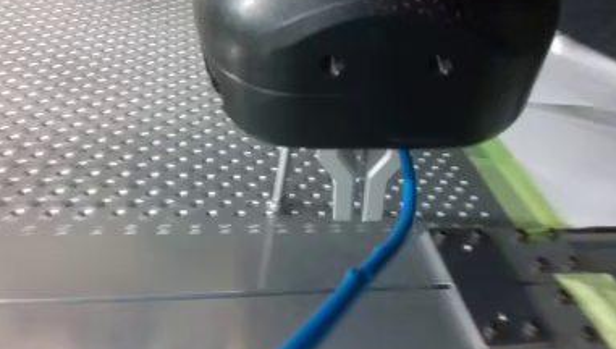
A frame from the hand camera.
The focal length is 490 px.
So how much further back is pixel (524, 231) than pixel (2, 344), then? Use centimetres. ~13.7cm
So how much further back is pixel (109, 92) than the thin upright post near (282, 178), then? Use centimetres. ~9.3cm
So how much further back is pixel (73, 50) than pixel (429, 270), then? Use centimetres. ~14.5cm
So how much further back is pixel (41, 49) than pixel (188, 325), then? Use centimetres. ~20.2cm
